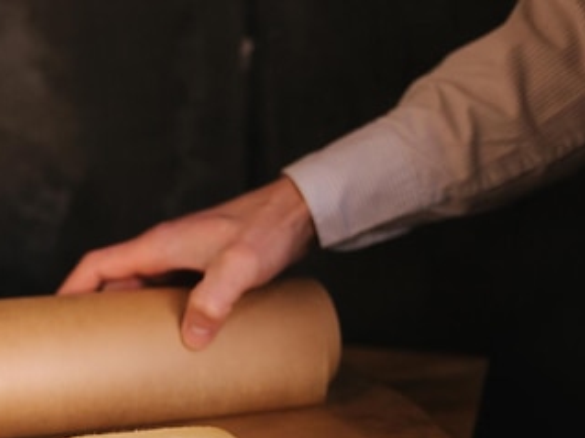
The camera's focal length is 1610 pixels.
the roll of parchment paper @ x=79, y=363 distance from the shirt cuff @ x=365, y=186	8.6 in
width (the shirt cuff @ x=365, y=186)	2.7 in
the roll of parchment paper range from camera	34.9 in
